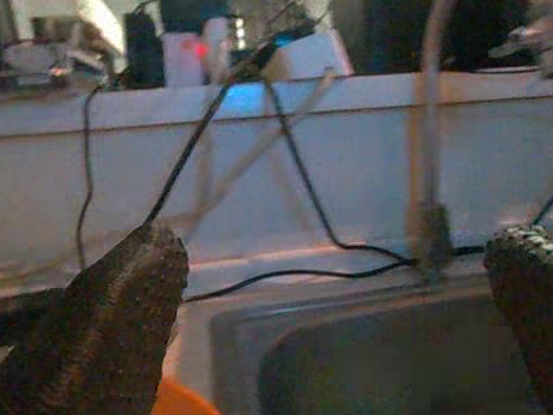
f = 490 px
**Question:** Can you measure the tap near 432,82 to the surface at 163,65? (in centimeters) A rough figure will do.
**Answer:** 30 cm

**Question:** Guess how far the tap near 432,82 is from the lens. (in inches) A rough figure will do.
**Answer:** 20 in

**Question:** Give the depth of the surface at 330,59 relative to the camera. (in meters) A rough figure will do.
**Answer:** 0.51 m

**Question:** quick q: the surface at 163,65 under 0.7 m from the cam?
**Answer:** Yes

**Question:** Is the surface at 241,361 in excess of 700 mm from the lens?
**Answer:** No

